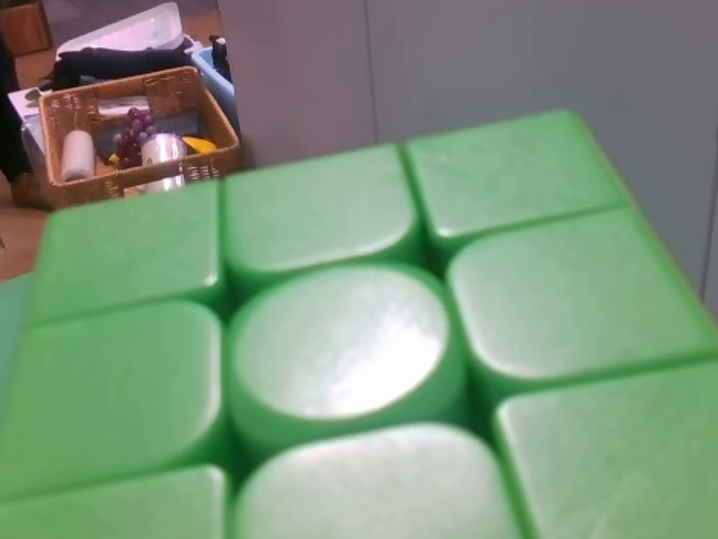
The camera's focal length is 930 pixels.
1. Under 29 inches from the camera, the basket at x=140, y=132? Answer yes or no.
No
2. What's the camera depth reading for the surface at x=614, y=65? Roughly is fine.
22 inches
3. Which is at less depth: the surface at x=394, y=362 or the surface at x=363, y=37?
The surface at x=394, y=362
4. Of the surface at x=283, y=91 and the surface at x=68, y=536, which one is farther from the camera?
The surface at x=283, y=91
